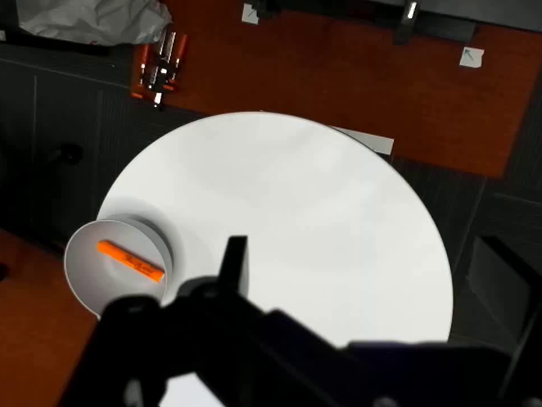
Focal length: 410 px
[INFO] lens-to-slim orange stick-shaped marker seen at x=131, y=262 distance: 69.2 cm
[INFO] nearer item, the surface at x=412, y=120 vs the round white tabletop seen at x=311, y=198: the round white tabletop seen at x=311, y=198
[INFO] nearest pick (the surface at x=371, y=249, the surface at x=73, y=166): the surface at x=371, y=249
[INFO] far object the surface at x=455, y=159 vs the surface at x=365, y=286: the surface at x=455, y=159
[INFO] closest between the surface at x=436, y=213 and the surface at x=194, y=227: the surface at x=194, y=227
